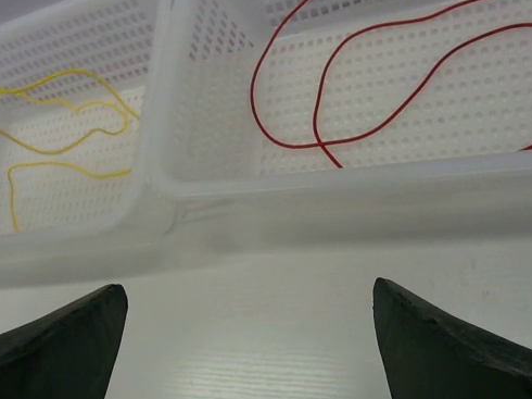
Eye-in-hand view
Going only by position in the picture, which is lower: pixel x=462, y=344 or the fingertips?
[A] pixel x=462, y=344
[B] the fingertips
A
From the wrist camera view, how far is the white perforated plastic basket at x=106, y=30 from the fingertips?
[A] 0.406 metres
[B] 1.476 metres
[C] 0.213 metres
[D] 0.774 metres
A
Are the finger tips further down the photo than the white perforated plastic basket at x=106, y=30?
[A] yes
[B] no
A
